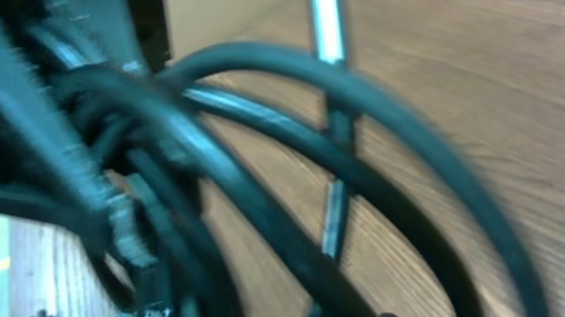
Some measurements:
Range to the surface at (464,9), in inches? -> Somewhere near 27.2in.
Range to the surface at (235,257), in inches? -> Somewhere near 19.5in.
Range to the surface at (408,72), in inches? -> Somewhere near 24.6in.
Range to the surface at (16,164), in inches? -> Somewhere near 4.7in.
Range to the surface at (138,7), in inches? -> Somewhere near 6.2in.
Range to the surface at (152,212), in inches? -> Somewhere near 3.4in.
